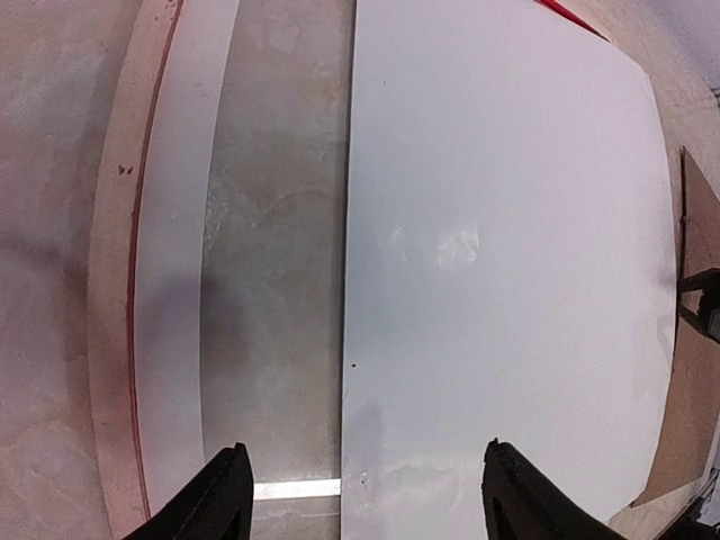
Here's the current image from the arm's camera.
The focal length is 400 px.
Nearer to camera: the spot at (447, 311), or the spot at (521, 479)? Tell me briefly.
The spot at (521, 479).

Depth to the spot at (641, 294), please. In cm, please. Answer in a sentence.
It's about 27.5 centimetres away.

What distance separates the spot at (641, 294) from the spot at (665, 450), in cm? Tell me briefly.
~21.2 centimetres

